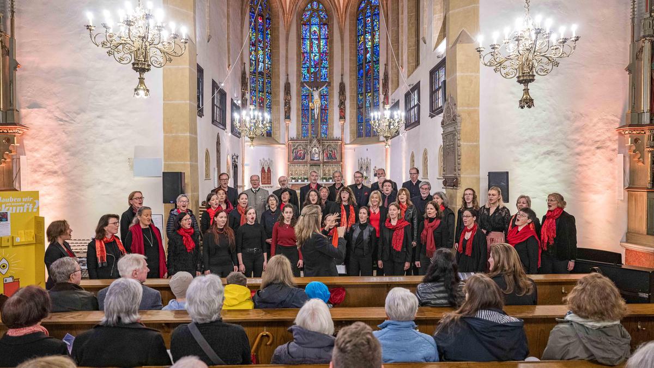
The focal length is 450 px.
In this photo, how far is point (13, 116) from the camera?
7.73m

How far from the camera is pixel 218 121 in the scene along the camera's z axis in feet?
38.9

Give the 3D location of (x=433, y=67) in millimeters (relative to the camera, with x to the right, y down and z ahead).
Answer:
(2567, -2810, 10797)

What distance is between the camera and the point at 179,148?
8117 mm

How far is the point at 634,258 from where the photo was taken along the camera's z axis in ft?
25.3

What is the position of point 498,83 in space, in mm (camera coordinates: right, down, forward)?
(3127, -1833, 8148)

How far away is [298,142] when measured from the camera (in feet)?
69.5

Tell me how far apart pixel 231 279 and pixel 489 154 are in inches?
234

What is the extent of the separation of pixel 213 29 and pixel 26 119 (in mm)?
4856

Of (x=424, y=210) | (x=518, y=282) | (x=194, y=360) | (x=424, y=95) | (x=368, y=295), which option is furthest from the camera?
(x=424, y=95)

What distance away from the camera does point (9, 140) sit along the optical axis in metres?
7.72

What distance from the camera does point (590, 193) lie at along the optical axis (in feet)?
26.6

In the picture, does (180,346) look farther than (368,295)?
No

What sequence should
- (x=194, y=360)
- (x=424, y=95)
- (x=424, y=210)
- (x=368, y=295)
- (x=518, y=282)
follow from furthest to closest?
1. (x=424, y=95)
2. (x=424, y=210)
3. (x=368, y=295)
4. (x=518, y=282)
5. (x=194, y=360)

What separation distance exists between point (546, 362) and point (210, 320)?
6.48 feet

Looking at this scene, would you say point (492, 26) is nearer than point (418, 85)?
Yes

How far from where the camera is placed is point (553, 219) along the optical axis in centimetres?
604

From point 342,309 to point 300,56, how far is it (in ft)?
64.7

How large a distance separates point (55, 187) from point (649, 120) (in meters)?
10.5

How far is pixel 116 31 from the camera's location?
787cm

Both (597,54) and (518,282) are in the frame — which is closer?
(518,282)

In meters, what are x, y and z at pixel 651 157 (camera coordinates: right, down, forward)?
(5.43, -0.44, 7.52)

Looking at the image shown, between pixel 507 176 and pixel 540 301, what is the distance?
11.2 ft
